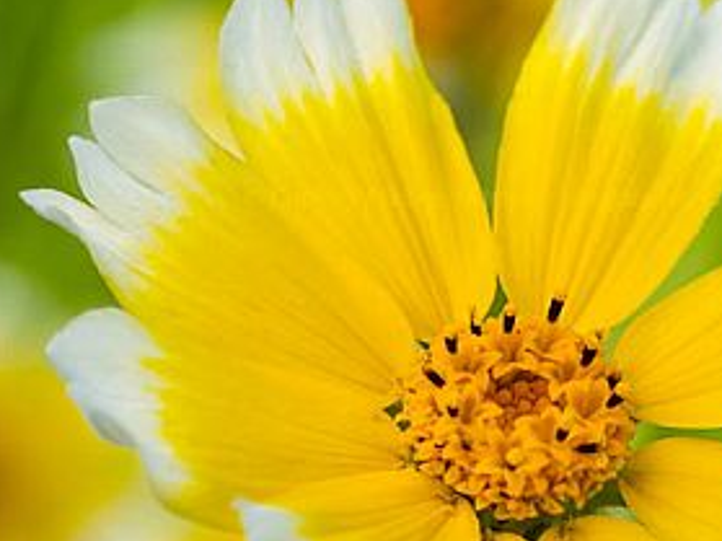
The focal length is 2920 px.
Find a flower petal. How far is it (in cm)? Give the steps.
Position in the image: (223, 322)
Endpoints: (94, 110), (322, 477)
Size in pixels = √((322 − 94)² + (477 − 110)²) = 432 px
Real size ≈ 1.9 cm
Distance = focal length × real size / size in pixels = 2920 × 1.9 / 432 = 12.8 cm
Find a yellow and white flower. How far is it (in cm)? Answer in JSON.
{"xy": [524, 402], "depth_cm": 12.5}
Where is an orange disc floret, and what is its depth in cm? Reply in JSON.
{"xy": [516, 415], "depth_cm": 12.5}
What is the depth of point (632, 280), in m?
0.131
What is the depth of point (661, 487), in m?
0.124
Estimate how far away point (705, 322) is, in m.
0.129
